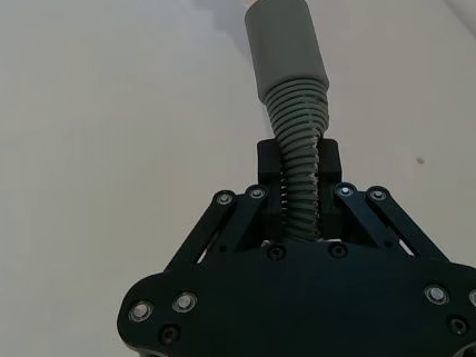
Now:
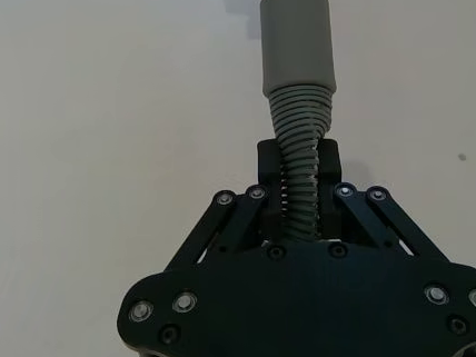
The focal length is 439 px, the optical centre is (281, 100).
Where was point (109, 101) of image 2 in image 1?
[96, 104]
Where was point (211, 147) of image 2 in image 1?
[193, 148]
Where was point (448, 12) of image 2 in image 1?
[412, 31]
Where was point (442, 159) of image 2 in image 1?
[402, 164]
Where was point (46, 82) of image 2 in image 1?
[35, 84]
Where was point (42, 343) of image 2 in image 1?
[34, 324]
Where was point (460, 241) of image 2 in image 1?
hidden
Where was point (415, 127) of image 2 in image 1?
[379, 134]
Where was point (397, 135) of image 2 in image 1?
[363, 141]
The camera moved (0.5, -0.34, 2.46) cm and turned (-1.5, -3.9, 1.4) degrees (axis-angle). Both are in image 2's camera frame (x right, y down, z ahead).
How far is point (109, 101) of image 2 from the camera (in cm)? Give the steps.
Match in image 1: (96, 104)
Lens distortion: small
Corrected for the turn = (96, 104) rotated by (1.5, 3.9, -1.4) degrees = (130, 97)
Shift in x = 130 − 109 = 21 px
Pixels from centre = 130 − 281 = -151 px
Depth = (focal length × move right − pixels from centre × move ahead) / shift = (439 × 0.5 − (-151) × 2.46) / 21 = (219.5 − (-371.46)) / 21 = 590.96 / 21 = 28.1 cm
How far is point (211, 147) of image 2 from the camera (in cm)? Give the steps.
Match in image 1: (193, 148)
Lens distortion: small
Corrected for the turn = (193, 148) rotated by (1.5, 3.9, -1.4) degrees = (225, 138)
Shift in x = 225 − 211 = 14 px
Pixels from centre = 225 − 281 = -56 px
Depth = (focal length × move right − pixels from centre × move ahead) / shift = (439 × 0.5 − (-56) × 2.46) / 14 = (219.5 − (-137.76)) / 14 = 357.26 / 14 = 25.5 cm
